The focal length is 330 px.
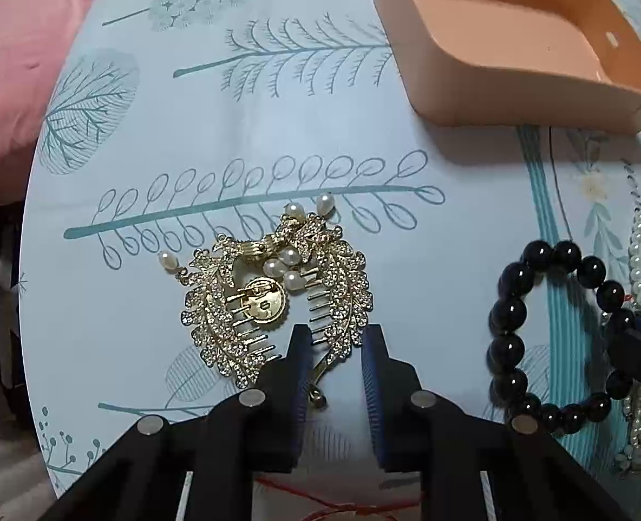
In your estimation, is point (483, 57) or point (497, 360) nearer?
point (497, 360)

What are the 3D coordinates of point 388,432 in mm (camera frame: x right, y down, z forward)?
(17, 43, 74)

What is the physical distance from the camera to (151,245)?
0.140m

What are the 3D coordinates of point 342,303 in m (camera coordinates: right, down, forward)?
(0.009, 0.017, 0.132)

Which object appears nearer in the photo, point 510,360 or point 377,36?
point 510,360

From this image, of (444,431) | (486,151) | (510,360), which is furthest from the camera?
(486,151)

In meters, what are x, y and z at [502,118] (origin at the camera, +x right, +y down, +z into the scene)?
(0.090, -0.070, 0.137)

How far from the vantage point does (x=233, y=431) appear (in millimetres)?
70

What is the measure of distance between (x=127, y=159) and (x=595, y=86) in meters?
0.236

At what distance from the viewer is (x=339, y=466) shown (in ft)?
0.406

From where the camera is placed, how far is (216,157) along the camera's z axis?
14.5cm

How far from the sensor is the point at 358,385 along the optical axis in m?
0.129

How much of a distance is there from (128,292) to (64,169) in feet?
0.304

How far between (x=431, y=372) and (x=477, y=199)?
79 millimetres

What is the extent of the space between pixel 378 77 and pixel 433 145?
4.6 centimetres

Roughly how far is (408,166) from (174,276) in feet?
0.378

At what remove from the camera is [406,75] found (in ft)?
0.457

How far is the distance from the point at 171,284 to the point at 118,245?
0.037 m

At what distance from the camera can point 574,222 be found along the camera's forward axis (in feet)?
0.442

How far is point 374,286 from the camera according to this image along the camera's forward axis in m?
0.134

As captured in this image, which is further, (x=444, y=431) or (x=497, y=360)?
(x=497, y=360)

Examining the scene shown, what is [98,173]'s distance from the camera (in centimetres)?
14.7

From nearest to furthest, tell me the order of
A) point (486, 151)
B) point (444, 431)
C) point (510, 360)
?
1. point (444, 431)
2. point (510, 360)
3. point (486, 151)
